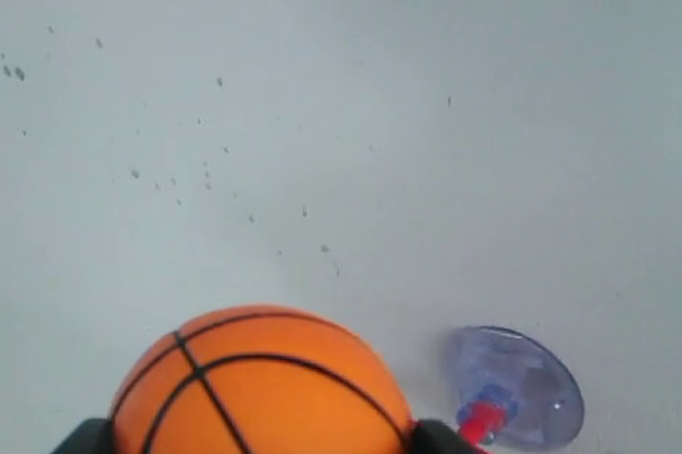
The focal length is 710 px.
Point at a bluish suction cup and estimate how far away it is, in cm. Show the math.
Location: (501, 368)
Endpoints: (453, 388), (578, 388)
Size in pixels = 578 - 453 = 125 px
Actual size ≈ 3.7 cm
Distance = focal length · actual size / size in pixels = 710 · 3.7 / 125 = 21.0 cm
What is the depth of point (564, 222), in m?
0.171
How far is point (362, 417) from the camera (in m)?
0.106
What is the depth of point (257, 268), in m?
0.254
